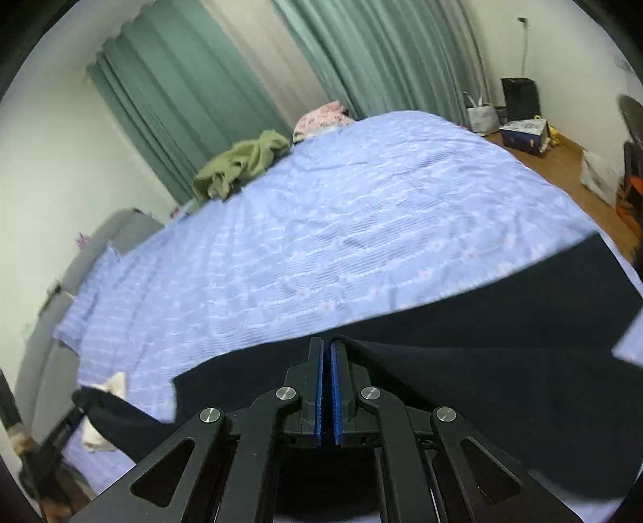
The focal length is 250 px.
What's the range from the camera to the spot at [261, 463]? -> Roughly 0.049 metres
What's the range from the camera to the spot at [401, 300]? -> Roughly 0.362 metres
What's the range from the camera to the spot at [271, 300]? -> Roughly 0.477 metres
What's the range from the camera to the spot at [169, 442]? -> Roughly 0.050 metres
